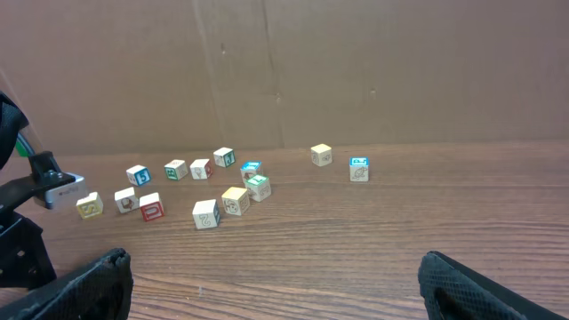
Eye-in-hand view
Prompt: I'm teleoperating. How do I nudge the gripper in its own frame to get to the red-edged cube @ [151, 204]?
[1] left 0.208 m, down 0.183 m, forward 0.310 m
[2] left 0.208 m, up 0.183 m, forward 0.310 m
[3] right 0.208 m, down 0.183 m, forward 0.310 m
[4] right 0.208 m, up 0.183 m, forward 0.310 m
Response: 1

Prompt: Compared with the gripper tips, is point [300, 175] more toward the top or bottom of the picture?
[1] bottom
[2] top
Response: 2

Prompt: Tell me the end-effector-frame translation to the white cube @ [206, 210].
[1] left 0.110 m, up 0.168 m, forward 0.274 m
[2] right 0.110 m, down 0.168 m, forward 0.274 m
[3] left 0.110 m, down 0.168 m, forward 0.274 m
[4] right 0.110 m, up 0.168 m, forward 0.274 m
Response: 3

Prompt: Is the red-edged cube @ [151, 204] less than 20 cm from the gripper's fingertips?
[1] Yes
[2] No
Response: 2

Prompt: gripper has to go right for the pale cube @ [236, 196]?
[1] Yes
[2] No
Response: 2

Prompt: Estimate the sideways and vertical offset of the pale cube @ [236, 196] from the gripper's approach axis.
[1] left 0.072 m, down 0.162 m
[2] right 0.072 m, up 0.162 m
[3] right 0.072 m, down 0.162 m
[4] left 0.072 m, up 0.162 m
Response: 1

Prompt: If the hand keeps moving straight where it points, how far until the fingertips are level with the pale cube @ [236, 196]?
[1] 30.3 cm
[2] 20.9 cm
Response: 1

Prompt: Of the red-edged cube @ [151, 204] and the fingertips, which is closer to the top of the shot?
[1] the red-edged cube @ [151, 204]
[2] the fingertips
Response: 1

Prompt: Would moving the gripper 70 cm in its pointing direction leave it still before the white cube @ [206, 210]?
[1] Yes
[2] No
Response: 2

